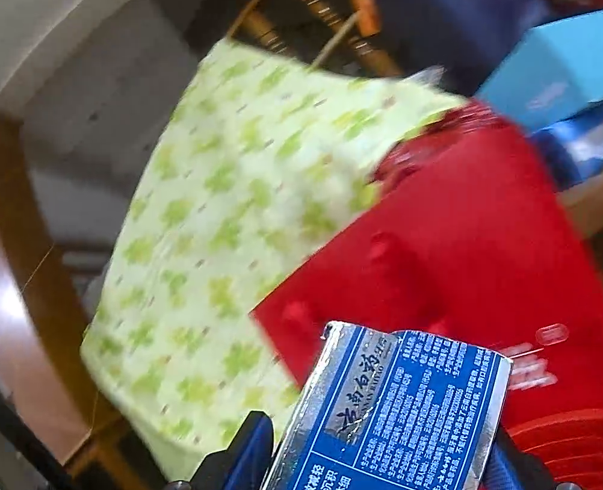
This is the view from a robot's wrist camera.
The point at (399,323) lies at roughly 0.3 metres from the camera.
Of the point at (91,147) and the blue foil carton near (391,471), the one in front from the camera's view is the blue foil carton near (391,471).
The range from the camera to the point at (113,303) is 1.3 metres.
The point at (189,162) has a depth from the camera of 1.3 metres.
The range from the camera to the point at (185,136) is 1.3 metres.
